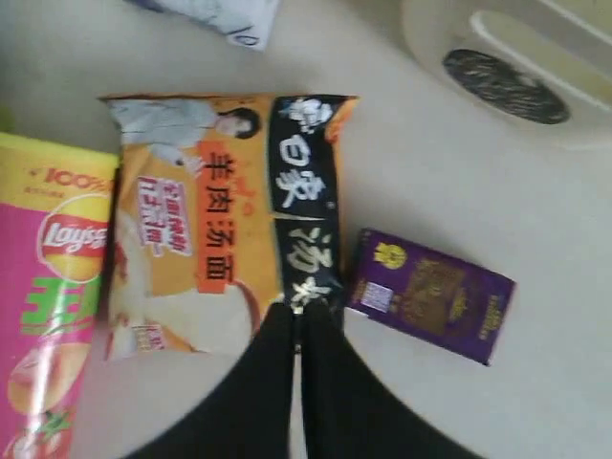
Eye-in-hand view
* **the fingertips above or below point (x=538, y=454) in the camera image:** Above.
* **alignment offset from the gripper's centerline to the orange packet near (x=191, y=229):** Left by 5.9 cm, then down by 2.8 cm.
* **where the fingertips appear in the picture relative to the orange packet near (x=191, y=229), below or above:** Below.
